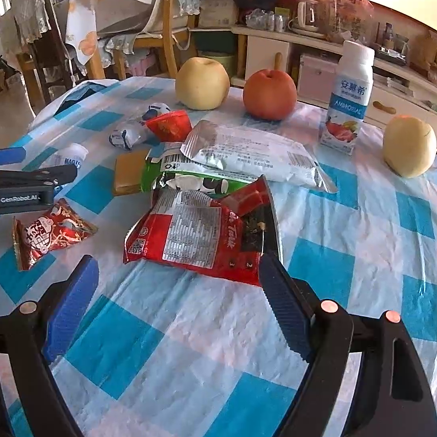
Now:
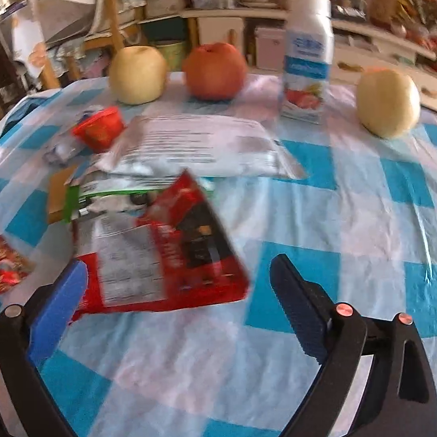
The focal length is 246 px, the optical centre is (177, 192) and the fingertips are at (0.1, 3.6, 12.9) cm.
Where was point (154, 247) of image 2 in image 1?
[219, 226]
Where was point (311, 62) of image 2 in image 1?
[352, 102]
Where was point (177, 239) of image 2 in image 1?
[236, 226]
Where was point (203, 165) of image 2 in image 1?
[263, 168]
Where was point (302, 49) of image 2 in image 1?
[346, 90]
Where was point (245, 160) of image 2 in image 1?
[293, 171]
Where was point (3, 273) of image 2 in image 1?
[66, 230]
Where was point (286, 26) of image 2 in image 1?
[337, 69]
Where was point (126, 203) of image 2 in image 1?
[200, 185]
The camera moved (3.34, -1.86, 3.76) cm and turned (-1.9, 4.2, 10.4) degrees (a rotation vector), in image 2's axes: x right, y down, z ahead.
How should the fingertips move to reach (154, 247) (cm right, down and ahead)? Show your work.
Same point in image 1: (219, 226)
Lens distortion: small
With the camera's turn undone = (219, 226) rotated by (1.9, -4.2, -10.4) degrees = (205, 211)
Disparity in x = 205 − 154 = 51 px
Pixels from centre = 205 − 177 = 28 px
Depth = (focal length × move right − pixels from centre × move ahead) / disparity = (246 × 3.34 − 28 × 3.76) / 51 = (821.64 − 105.28) / 51 = 716.36 / 51 = 14.0 cm
Right of the camera = (x − centre x) × depth / focal length = (154 − 177) × 14.0 / 246 = -1.3 cm
Down from the camera = (y − centre y) × depth / focal length = (247 − 192) × 14.0 / 246 = 3.1 cm
From the fingertips = (right, down, depth) − fingertips = (-1.3, 3.1, 14.0) − (0.1, 3.6, 12.9) = (-1.4, -0.5, 1.1) cm
Between the fingers? maybe
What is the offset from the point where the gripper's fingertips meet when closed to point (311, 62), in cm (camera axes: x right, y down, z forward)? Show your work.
Same point in image 1: (352, 102)
Lens distortion: too large to triangulate
Depth by eye ≈ 18.1 cm
Right of the camera ≈ 12.5 cm
Down from the camera ≈ -12.1 cm
From the fingertips = (right, down, depth) − fingertips = (12.5, -12.1, 18.1) − (0.1, 3.6, 12.9) = (12.4, -15.7, 5.2) cm
Between the fingers? no
